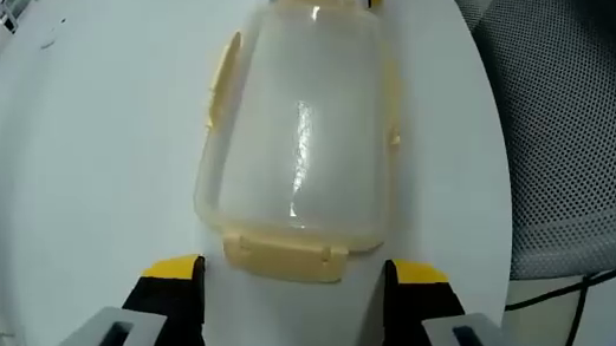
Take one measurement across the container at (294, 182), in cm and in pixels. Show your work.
Real size ≈ 11.8 cm
Opposite edges: (209, 130), (396, 147)
Size in pixels = √((396 − 209)² + (147 − 130)²) = 188 px
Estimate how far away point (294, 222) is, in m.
0.13
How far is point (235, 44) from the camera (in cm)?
17.5
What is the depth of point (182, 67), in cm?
17.7
